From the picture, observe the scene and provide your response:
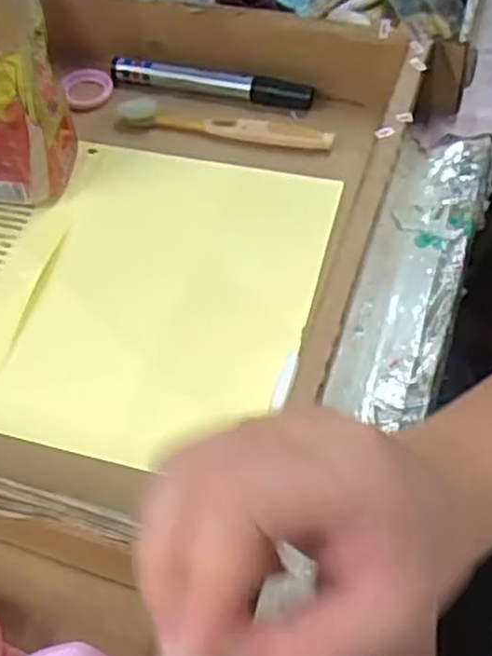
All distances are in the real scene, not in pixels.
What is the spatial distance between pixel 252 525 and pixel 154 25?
40.9 cm

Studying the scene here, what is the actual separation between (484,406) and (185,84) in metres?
0.31

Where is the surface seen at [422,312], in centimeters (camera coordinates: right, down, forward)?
(9.3, -0.7, 41.2)

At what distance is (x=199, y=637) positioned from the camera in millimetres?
169

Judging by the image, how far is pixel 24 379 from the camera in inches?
14.63

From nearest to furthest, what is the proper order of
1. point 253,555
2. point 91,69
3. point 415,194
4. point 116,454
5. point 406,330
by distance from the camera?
point 253,555, point 116,454, point 406,330, point 415,194, point 91,69

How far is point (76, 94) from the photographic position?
0.51 meters

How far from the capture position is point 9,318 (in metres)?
0.39

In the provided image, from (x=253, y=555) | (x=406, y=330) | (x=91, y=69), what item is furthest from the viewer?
(x=91, y=69)

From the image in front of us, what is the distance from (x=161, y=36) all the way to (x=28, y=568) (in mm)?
354

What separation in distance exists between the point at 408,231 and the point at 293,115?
112 mm

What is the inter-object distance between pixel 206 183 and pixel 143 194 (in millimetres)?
40

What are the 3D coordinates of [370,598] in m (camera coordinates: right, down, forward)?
(0.031, 0.068, 0.186)

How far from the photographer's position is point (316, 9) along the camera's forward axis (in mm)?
543

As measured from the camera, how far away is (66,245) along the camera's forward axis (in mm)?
419

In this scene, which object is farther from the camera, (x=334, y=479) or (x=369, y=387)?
(x=369, y=387)

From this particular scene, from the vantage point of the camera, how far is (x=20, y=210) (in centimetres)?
43.8

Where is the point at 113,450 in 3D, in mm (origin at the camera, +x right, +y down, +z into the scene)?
(-65, 60, 352)

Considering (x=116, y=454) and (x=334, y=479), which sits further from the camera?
(x=116, y=454)

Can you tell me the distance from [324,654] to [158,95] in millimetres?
400

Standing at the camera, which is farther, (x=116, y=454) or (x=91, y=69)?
(x=91, y=69)

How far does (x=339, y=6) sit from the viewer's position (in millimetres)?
548

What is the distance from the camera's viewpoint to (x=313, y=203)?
0.45 m
